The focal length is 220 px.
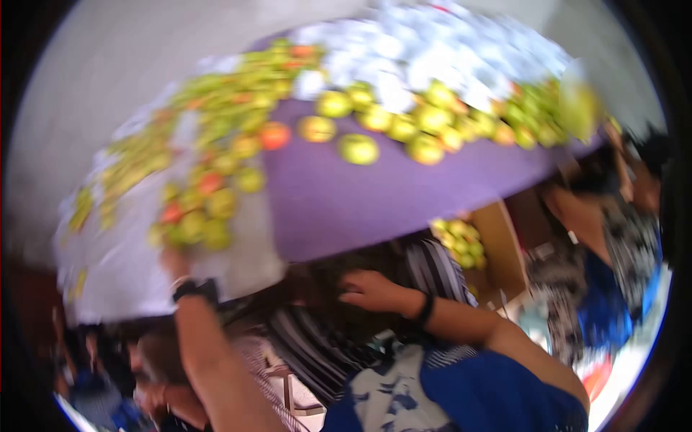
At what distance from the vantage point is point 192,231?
16.15 inches

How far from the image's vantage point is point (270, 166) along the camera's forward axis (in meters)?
0.46

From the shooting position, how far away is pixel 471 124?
0.41m

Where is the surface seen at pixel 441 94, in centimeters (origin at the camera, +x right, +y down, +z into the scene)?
(23.2, -27.1, 41.0)

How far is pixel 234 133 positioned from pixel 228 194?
0.545ft

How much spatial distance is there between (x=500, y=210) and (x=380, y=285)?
533mm

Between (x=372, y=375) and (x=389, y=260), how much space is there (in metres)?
0.45

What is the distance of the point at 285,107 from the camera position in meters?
0.52

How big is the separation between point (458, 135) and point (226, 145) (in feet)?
1.76

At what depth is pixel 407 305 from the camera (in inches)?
12.63

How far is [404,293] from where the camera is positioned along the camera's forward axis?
32.9 centimetres

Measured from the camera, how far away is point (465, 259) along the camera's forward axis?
729mm

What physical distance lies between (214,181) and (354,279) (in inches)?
14.50

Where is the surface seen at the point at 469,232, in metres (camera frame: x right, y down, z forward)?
(0.507, 0.073, 0.755)

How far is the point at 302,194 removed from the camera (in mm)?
435

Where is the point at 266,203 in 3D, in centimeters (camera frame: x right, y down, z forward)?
(-14.9, -2.1, 43.8)

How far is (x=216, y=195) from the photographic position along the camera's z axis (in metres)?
0.43

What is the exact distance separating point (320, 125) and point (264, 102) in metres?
0.19
